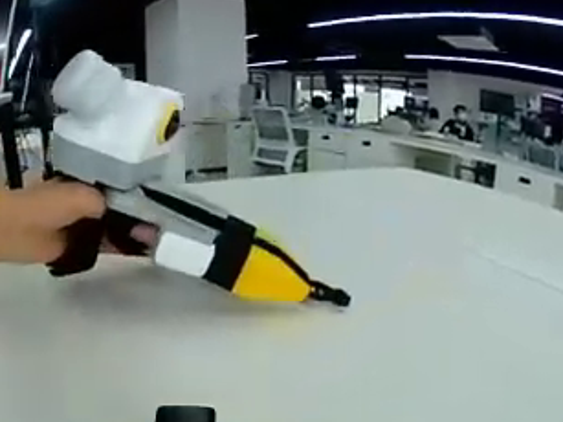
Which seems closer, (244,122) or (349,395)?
(349,395)

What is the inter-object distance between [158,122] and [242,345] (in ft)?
0.437

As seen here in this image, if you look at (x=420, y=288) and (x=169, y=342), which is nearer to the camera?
(x=169, y=342)

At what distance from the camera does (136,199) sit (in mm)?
199

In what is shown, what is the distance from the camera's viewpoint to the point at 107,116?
0.192 meters

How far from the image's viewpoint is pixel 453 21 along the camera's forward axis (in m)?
4.321

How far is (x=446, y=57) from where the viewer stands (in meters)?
5.153

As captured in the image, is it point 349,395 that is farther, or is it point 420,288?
point 420,288

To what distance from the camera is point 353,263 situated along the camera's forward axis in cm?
33.5

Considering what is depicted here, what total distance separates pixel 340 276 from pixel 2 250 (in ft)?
0.816

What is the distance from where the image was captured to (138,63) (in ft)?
17.659

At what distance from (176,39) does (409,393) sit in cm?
493.0

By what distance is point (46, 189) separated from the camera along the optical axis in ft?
0.655

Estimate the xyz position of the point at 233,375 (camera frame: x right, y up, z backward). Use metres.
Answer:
(-0.021, -0.080, -0.177)

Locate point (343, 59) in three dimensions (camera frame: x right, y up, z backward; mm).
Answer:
(1100, 2428, -5876)

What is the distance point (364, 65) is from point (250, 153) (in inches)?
127.29

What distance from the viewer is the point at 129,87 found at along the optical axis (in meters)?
0.201

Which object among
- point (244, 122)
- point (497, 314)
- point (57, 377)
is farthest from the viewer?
point (244, 122)

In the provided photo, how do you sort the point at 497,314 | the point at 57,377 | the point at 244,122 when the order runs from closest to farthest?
the point at 57,377
the point at 497,314
the point at 244,122

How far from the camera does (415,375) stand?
7.31 inches

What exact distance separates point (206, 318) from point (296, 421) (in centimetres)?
9.8

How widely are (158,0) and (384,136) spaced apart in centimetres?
377.5

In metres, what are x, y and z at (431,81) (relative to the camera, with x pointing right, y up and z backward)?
(2.454, 2.063, -5.577)
